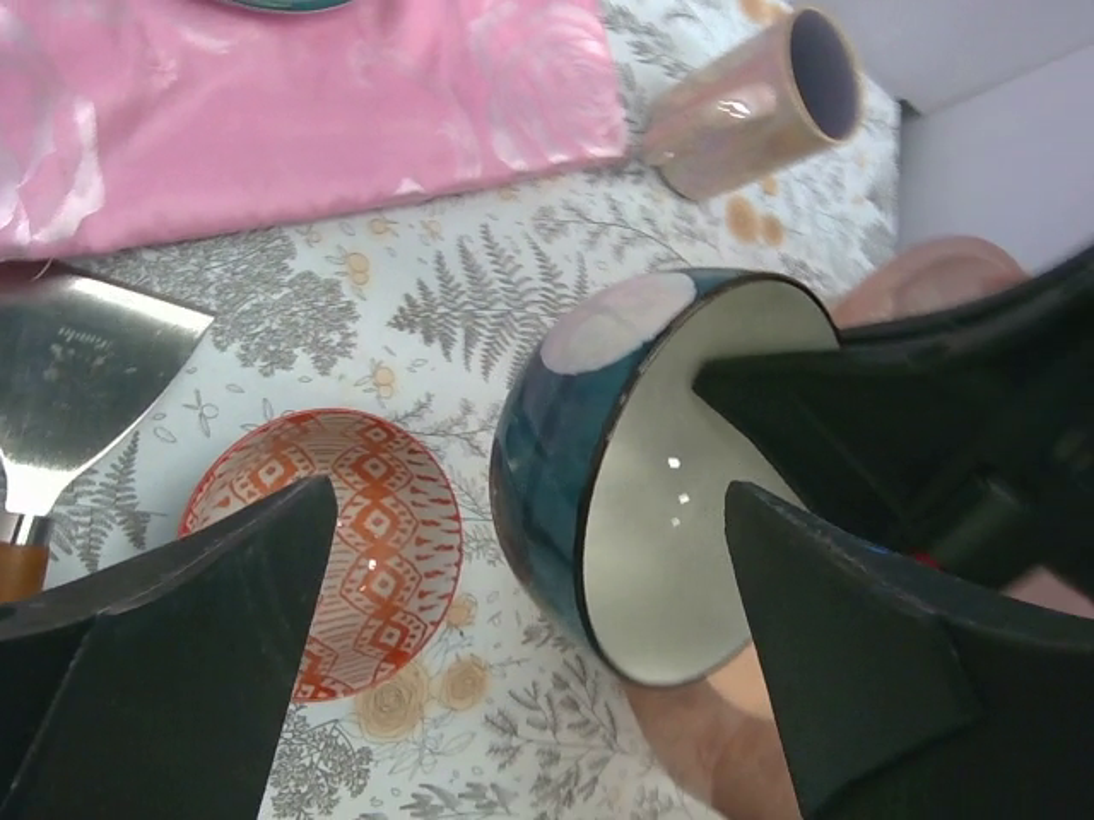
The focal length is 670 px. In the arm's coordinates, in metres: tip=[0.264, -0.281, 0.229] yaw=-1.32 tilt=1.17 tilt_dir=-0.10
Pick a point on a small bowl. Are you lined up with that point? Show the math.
Small bowl: at (397, 554)
Where the gripper would land if lowered vertically: (527, 497)
Gap right in the image ~ 0.063 m (measured in the arm's xy plane; from this camera angle, the point appears left of the landing spot)
Gap up in the image ~ -0.019 m
Image right, in the arm's axes = (cos(yaw), sin(yaw)) = (cos(-1.32), sin(-1.32)) = (0.248, -0.969)
Image up, in the arm's axes = (-sin(yaw), cos(yaw)) = (0.969, 0.248)
Move = gap right * image right + gap up * image up = 0.063 * (0.248, -0.969) + (-0.019) * (0.969, 0.248) = (-0.003, -0.066) m
New position = tip + move = (0.264, -0.281) + (-0.003, -0.066) = (0.261, -0.347) m
Length of the move = sqrt((-0.003)**2 + (-0.066)**2) = 0.066 m
Lined up (within 0.02 m)? 0.066 >= 0.02, so no
